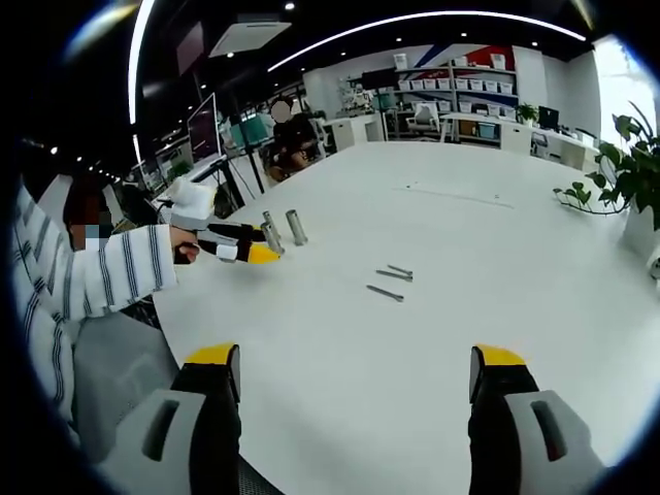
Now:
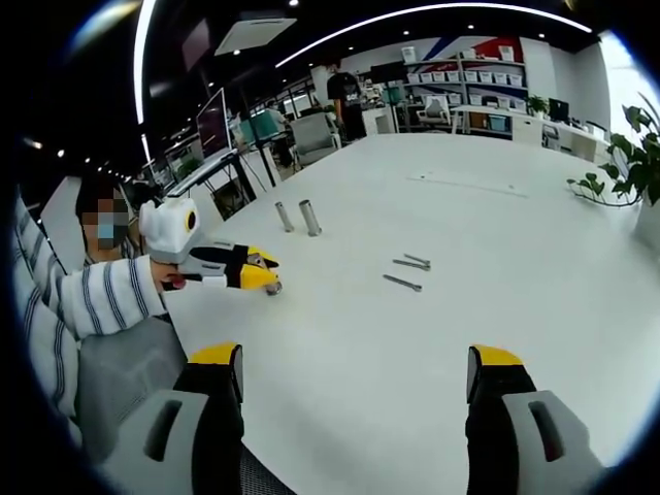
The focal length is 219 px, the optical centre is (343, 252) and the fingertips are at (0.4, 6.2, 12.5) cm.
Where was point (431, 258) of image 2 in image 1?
[413, 268]
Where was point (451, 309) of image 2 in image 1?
[433, 319]
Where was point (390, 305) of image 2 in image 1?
[373, 315]
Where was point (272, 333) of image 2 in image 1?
[262, 339]
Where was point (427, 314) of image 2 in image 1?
[410, 324]
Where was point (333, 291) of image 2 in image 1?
[319, 300]
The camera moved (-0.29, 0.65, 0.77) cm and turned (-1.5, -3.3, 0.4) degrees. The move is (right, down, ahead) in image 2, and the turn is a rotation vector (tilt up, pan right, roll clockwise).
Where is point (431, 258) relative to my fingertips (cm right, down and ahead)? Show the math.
Match in image 1: (413, 268)
Lens distortion: small
With the camera's turn undone = (413, 268) rotated by (1.5, 3.3, -0.4) degrees = (427, 262)
Parallax in x = 427 − 431 = -4 px, too small to triangulate
Estimated depth ≈ 28.0 cm
Right of the camera ≈ 11.9 cm
Down from the camera ≈ 0.8 cm
From the fingertips = (right, down, depth) − fingertips = (11.9, 0.8, 28.0) − (0.4, 6.2, 12.5) = (11.5, -5.4, 15.5) cm
Between the fingers? no
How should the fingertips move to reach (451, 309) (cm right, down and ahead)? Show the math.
Match in image 1: (433, 319)
Lens distortion: too large to triangulate
Estimated depth ≈ 21.2 cm
Right of the camera ≈ 11.7 cm
Down from the camera ≈ 6.3 cm
From the fingertips = (right, down, depth) − fingertips = (11.7, 6.3, 21.2) − (0.4, 6.2, 12.5) = (11.3, 0.1, 8.7) cm
Between the fingers? no
